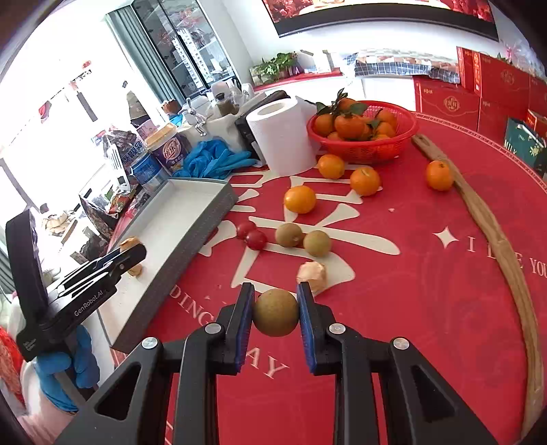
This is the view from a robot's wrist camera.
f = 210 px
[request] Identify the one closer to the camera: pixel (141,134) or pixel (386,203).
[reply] Pixel (386,203)
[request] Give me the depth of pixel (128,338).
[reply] Approx. 19.4cm
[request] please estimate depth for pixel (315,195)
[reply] Approx. 23.8cm
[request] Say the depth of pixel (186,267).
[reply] Approx. 26.2cm
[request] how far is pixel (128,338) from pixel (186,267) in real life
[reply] Approx. 12.9cm
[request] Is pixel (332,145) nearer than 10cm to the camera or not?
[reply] Nope
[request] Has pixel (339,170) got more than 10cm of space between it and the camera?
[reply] Yep
